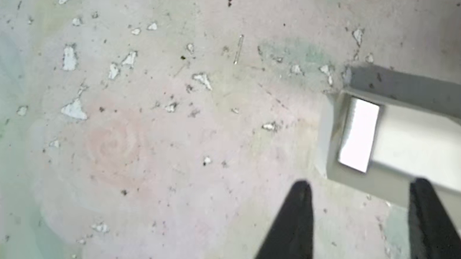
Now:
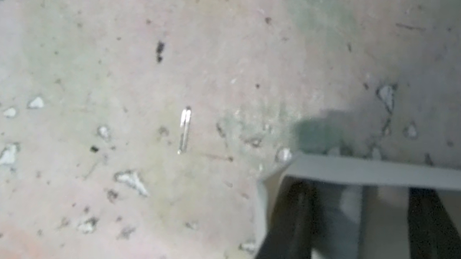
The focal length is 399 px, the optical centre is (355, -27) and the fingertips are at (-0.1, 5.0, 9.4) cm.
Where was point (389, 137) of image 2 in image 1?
[357, 61]
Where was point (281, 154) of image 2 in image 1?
[293, 68]
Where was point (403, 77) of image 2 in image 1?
[368, 25]
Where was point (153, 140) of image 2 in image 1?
[219, 54]
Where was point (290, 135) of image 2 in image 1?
[300, 56]
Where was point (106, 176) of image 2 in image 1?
[187, 76]
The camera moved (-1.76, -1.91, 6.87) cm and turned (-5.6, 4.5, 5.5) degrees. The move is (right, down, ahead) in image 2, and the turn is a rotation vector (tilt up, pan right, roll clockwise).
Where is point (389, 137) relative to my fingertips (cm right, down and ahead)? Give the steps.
Same point in image 1: (357, 61)
Lens distortion: small
With the camera's turn undone = (357, 61) rotated by (5.6, -4.5, -5.5) degrees = (332, 22)
Shift in y = 22 - 137 = -115 px
Pixels from centre = 22 - (-27) = 49 px
Depth = (focal length * move down - pixels from centre * move ahead) / shift = (399 * (-1.91) - 49 * 6.87) / (-115) = (-762.09 - 336.63) / (-115) = -1098.72 / (-115) = 9.6 cm
Right of the camera: about 0.8 cm
Down from the camera: about 3.7 cm
Offset = (right, down, depth) - fingertips = (0.8, 3.7, 9.6) - (-0.1, 5.0, 9.4) = (0.9, -1.3, 0.2) cm
Is that point where the fingertips would close? maybe
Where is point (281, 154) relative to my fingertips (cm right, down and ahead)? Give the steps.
Same point in image 1: (293, 68)
Lens distortion: small
With the camera's turn undone = (293, 68) rotated by (5.6, -4.5, -5.5) degrees = (270, 36)
Shift in y = 36 - 154 = -118 px
Pixels from centre = 36 - (-27) = 63 px
Depth = (focal length * move down - pixels from centre * move ahead) / shift = (399 * (-1.91) - 63 * 6.87) / (-118) = (-762.09 - 432.81) / (-118) = -1194.9 / (-118) = 10.1 cm
Right of the camera: about -1.9 cm
Down from the camera: about 4.3 cm
Offset = (right, down, depth) - fingertips = (-1.9, 4.3, 10.1) - (-0.1, 5.0, 9.4) = (-1.8, -0.7, 0.7) cm
Is that point where the fingertips would close? maybe
